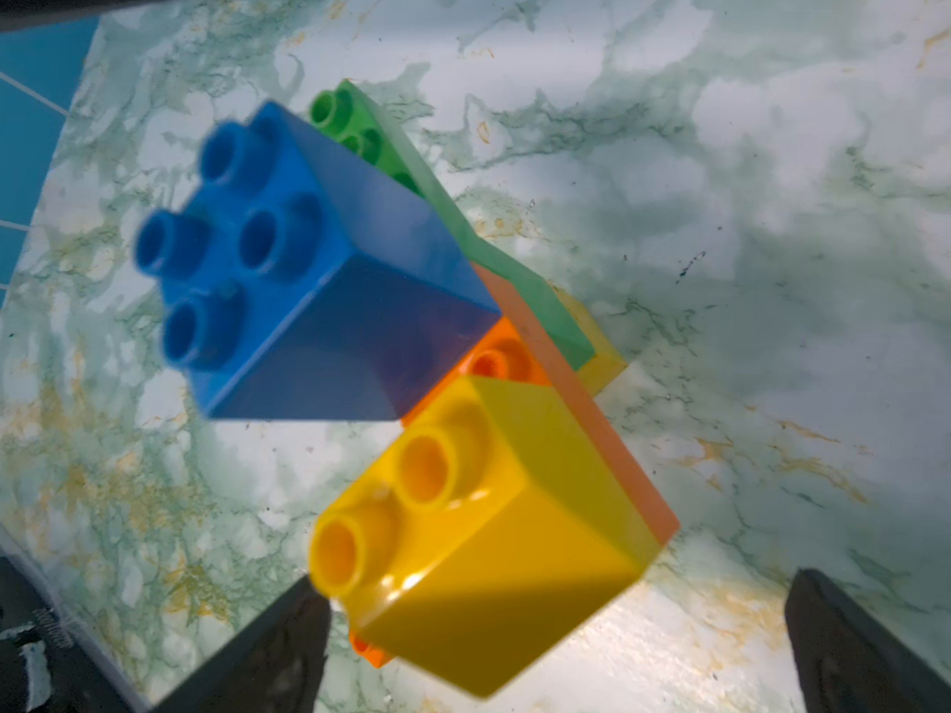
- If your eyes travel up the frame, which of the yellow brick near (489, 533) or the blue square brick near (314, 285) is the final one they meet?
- The blue square brick
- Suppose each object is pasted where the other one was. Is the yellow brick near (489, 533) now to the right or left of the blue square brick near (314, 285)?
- Left
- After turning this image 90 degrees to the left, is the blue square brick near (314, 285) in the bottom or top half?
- Bottom
